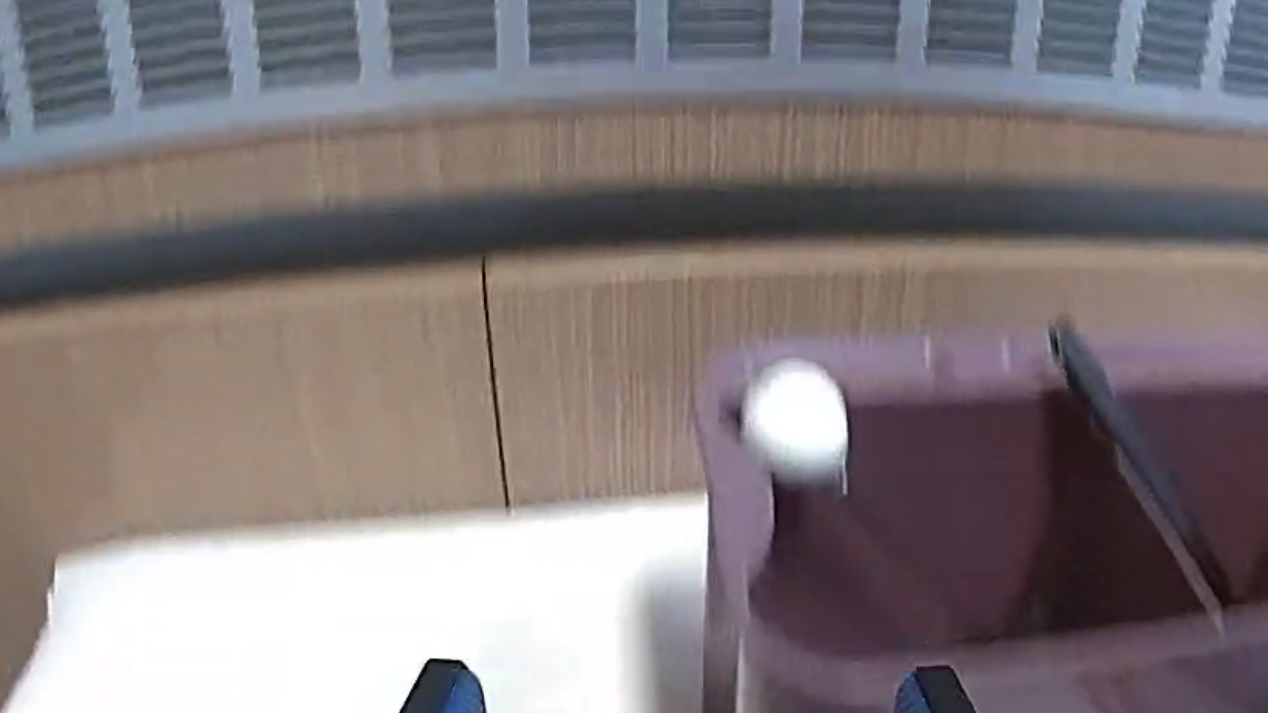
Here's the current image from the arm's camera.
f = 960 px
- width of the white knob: 2.1 cm
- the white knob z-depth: 18.6 cm
